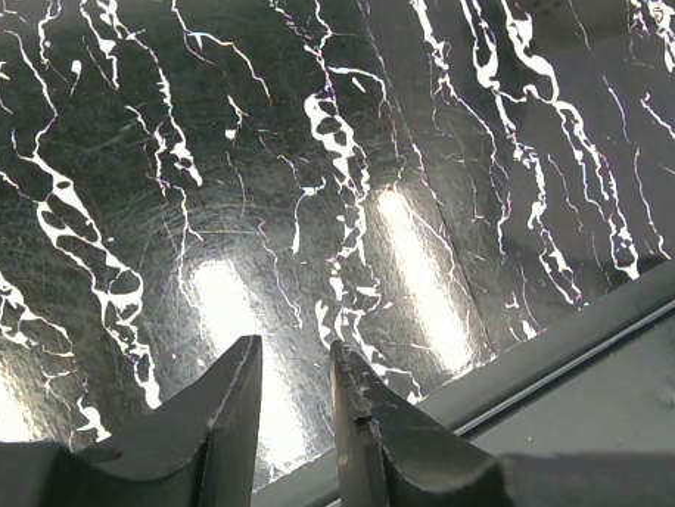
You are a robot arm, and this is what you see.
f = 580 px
nearer to lens (the spot at (136, 204) / the spot at (500, 413)) = The spot at (136, 204)
